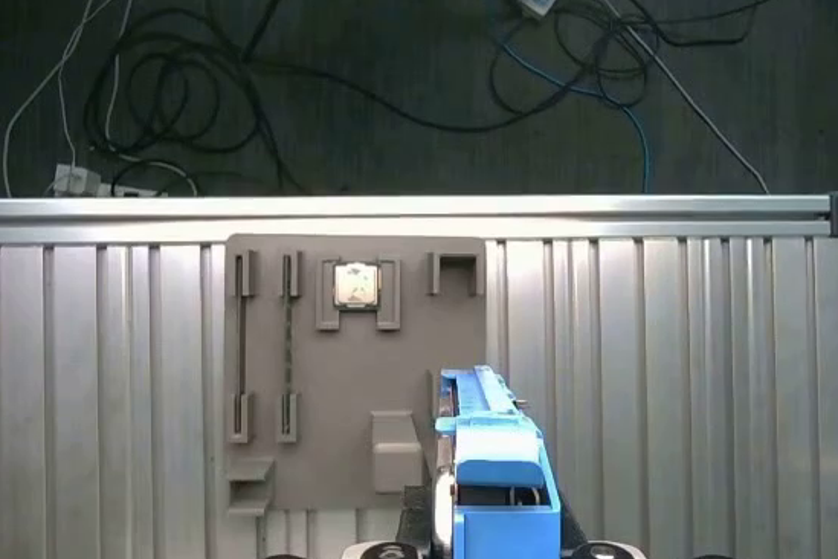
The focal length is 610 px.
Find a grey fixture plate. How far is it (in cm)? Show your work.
Pixel: (301, 429)
Edge pixels: (355, 237), (355, 506)
Apparent span = 506 − 237 = 269 px
Real span ≈ 21.2 cm
Distance from the camera = focal length × real span / apparent span = 610 × 21.2 / 269 = 48.1 cm
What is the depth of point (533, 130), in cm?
130.6
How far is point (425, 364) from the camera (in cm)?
48.1
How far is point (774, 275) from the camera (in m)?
0.518
